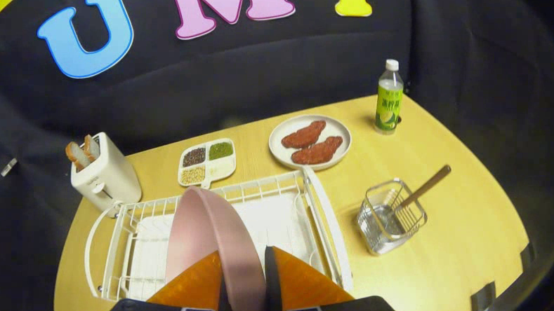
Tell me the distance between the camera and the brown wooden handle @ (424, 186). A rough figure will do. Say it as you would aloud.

twenty-six centimetres

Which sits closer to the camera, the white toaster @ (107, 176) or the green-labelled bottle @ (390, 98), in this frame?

the white toaster

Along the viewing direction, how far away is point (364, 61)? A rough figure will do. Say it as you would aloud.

seventy-three centimetres

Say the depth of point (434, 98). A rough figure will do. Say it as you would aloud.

eighty-three centimetres

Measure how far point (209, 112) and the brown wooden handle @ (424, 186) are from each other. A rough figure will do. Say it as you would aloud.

sixty-three centimetres

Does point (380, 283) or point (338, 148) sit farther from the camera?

point (338, 148)

